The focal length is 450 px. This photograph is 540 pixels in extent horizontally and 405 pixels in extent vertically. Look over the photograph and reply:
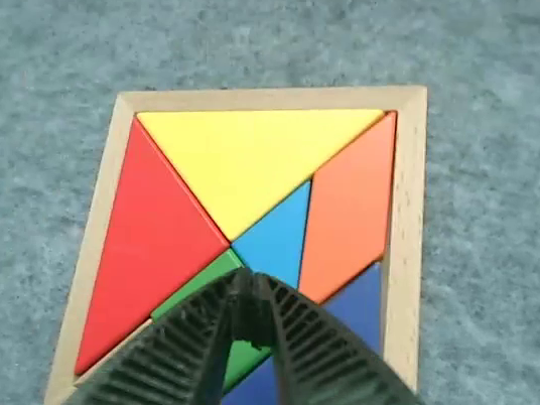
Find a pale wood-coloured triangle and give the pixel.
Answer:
[103,361]

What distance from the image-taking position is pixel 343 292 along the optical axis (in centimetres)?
14.1

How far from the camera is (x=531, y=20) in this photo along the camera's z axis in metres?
0.16

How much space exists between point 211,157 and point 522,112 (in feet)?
0.36

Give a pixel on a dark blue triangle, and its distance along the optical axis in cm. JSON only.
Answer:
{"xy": [356, 301], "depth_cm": 13.9}

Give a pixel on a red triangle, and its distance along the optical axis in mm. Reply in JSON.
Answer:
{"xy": [145, 247], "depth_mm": 165}

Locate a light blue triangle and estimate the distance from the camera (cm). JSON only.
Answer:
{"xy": [279, 241], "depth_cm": 15.1}

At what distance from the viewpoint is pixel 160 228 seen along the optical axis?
165 millimetres

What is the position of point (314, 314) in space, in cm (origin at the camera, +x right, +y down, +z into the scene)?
(1.1, 2.6, 10.7)

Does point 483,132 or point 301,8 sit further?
point 301,8

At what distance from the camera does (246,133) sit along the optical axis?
0.17 m

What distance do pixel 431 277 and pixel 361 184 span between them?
37 mm

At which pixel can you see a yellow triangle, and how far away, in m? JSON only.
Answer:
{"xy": [250, 159], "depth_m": 0.163}

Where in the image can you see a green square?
(193,285)

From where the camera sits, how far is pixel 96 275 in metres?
0.17

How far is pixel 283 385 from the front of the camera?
0.09m

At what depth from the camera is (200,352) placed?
94mm

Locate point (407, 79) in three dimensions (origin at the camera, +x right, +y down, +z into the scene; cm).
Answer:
(5.1, -4.5, 16.5)

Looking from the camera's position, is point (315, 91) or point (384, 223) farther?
point (315, 91)

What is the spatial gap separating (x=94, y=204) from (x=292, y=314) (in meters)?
0.10

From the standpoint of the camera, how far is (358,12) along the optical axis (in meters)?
0.18

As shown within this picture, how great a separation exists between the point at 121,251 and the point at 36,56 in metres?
0.12

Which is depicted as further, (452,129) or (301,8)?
(301,8)
